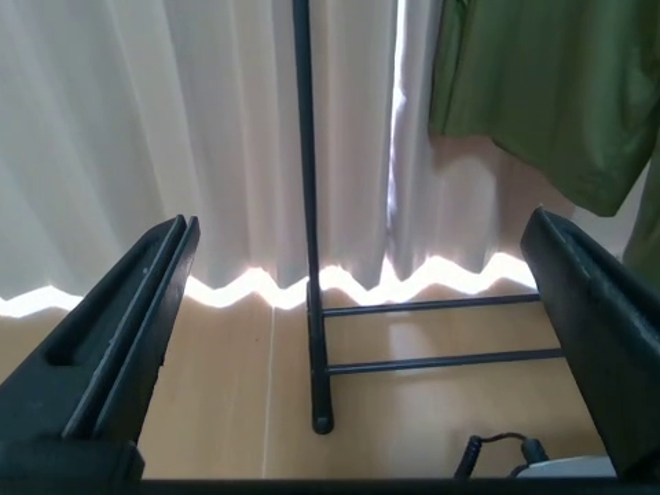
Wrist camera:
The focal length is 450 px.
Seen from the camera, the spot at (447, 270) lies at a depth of 1.116 meters.
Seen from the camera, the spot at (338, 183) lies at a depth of 0.969 meters.
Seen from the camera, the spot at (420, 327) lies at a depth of 1.013 meters.
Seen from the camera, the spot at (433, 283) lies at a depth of 1.111 meters.
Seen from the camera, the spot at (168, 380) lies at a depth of 0.931 meters.
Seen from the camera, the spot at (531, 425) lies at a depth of 0.831 meters.
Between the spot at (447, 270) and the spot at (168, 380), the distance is 0.689 meters.
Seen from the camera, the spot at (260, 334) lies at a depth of 1.014 meters.
